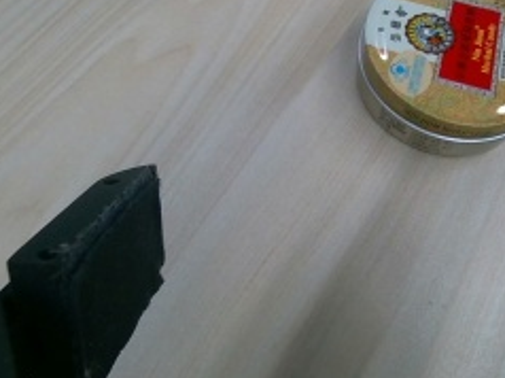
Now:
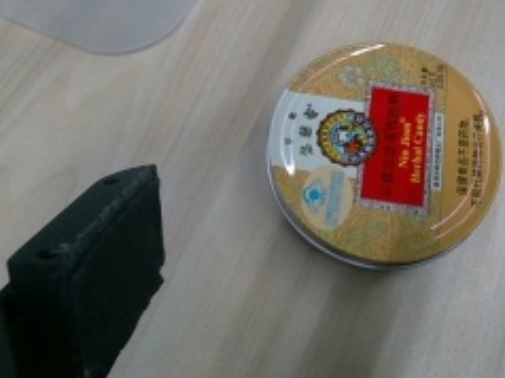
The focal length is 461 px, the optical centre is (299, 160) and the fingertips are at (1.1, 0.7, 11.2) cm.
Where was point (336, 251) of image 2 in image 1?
[414, 115]
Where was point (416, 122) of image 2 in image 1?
[489, 30]
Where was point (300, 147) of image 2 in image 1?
[390, 35]
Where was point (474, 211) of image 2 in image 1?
out of view
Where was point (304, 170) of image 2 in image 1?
[392, 51]
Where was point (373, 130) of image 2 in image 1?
[452, 31]
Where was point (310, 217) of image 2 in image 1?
[396, 84]
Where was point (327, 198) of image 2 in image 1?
[411, 73]
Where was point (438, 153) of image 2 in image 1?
out of view
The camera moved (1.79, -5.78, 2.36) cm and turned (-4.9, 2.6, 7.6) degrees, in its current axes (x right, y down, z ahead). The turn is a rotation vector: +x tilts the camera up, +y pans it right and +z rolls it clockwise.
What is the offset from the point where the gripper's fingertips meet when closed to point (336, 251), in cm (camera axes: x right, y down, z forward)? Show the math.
Match in image 1: (414, 115)
Lens distortion: small
Corrected for the turn = (414, 115) rotated by (4.9, -2.6, -7.6) degrees = (384, 62)
Shift in y = 62 - 251 = -189 px
Pixels from centre = 62 - 160 = -98 px
Depth = (focal length · move down - pixels from centre · move ahead) / shift = (461 · (-5.78) - (-98) · 2.36) / (-189) = (-2664.58 - (-231.28)) / (-189) = -2433.3 / (-189) = 12.9 cm
Right of the camera = (x - centre x) · depth / focal length = (336 - 299) · 12.9 / 461 = 1.0 cm
Down from the camera = (y - centre y) · depth / focal length = (251 - 160) · 12.9 / 461 = 2.5 cm
From the fingertips = (right, down, depth) - fingertips = (1.0, 2.5, 12.9) - (1.1, 0.7, 11.2) = (-0.1, 1.8, 1.7) cm
Between the fingers? no
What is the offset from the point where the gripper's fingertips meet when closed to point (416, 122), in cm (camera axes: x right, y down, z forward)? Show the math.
Match in image 1: (489, 30)
Lens distortion: small
Corrected for the turn = (489, 30) rotated by (4.9, -2.6, -7.6) degrees = (449, -34)
Shift in y = -34 - 122 = -156 px
Pixels from centre = -34 - 160 = -194 px
Depth = (focal length · move down - pixels from centre · move ahead) / shift = (461 · (-5.78) - (-194) · 2.36) / (-156) = (-2664.58 - (-457.84)) / (-156) = -2206.74 / (-156) = 14.1 cm
Right of the camera = (x - centre x) · depth / focal length = (416 - 299) · 14.1 / 461 = 3.6 cm
Down from the camera = (y - centre y) · depth / focal length = (122 - 160) · 14.1 / 461 = -1.2 cm
From the fingertips = (right, down, depth) - fingertips = (3.6, -1.2, 14.1) - (1.1, 0.7, 11.2) = (2.5, -1.9, 2.9) cm
Between the fingers? no
